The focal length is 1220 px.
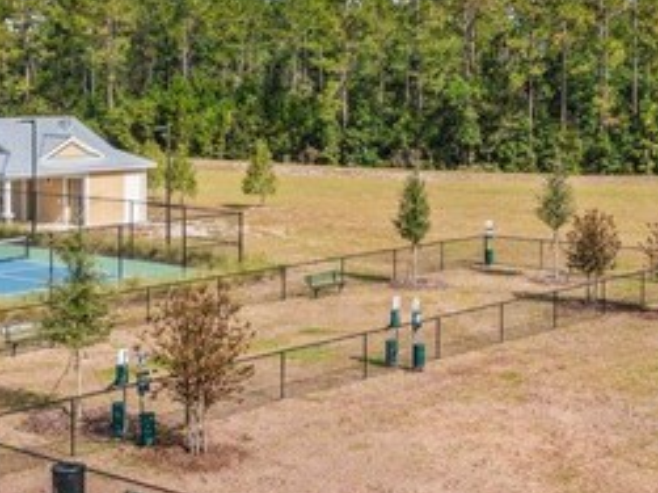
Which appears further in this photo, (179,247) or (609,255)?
(179,247)

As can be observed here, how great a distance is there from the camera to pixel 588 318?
40.3m

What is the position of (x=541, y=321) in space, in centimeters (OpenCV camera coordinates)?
(698, 246, 3967)

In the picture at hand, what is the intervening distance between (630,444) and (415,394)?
6.10m

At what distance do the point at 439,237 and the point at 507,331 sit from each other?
962 inches

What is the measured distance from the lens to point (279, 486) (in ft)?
73.6

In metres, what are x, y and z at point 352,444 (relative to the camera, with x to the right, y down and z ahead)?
(0.50, 4.11, 25.30)

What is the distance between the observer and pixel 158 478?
23.0 m

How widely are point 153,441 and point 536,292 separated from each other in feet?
74.9

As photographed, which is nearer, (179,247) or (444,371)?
(444,371)

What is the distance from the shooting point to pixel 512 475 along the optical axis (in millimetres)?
23260

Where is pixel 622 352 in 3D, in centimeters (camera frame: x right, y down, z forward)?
(847, 307, 3469)

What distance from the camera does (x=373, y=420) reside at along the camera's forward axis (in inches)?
1070

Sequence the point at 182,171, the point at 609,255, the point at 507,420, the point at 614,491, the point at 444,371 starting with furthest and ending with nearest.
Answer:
the point at 182,171 → the point at 609,255 → the point at 444,371 → the point at 507,420 → the point at 614,491

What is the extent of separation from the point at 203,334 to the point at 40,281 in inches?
925

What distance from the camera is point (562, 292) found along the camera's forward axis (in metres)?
44.5

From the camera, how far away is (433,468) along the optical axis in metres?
23.7

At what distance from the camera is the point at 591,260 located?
4130cm

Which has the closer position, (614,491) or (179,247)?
(614,491)

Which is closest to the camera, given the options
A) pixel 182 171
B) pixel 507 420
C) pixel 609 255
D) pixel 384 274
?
pixel 507 420

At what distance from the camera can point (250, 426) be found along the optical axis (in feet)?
87.7

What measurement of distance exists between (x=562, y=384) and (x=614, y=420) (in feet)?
12.0

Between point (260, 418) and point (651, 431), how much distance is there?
864cm
